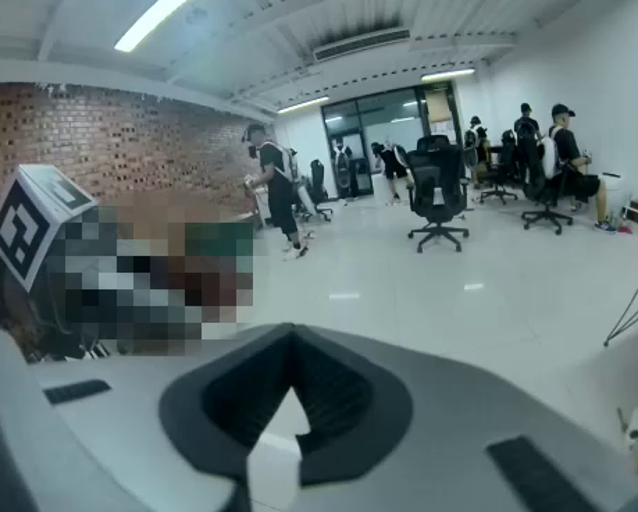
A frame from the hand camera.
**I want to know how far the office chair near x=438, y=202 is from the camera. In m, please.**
1.82m

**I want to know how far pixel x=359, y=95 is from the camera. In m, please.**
4.36m

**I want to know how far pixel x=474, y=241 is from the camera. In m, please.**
2.04m

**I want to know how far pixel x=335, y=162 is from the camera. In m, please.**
4.87m

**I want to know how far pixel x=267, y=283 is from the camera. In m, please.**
2.15m

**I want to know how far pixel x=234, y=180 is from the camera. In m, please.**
3.42m

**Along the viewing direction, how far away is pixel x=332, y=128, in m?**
4.75m

